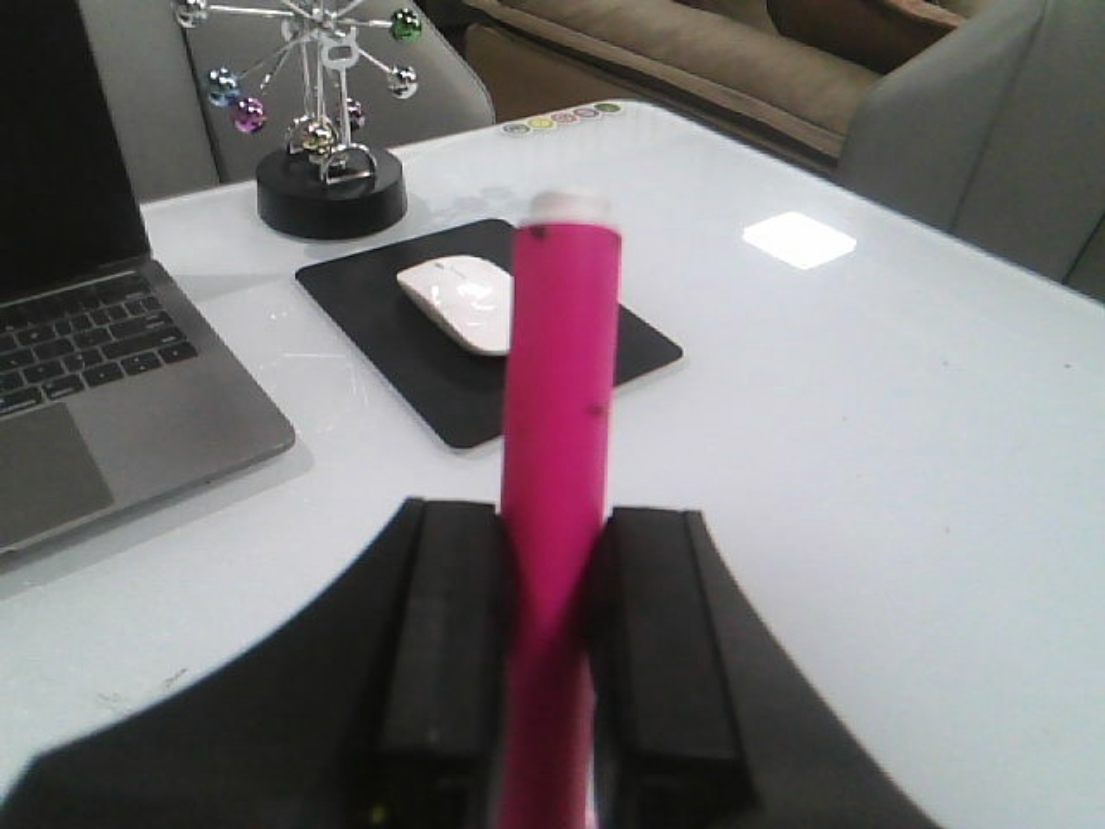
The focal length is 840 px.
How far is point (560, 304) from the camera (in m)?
0.106
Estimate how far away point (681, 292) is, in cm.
56.5
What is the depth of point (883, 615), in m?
0.365
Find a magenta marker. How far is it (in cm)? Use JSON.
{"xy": [570, 246], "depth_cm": 10.5}
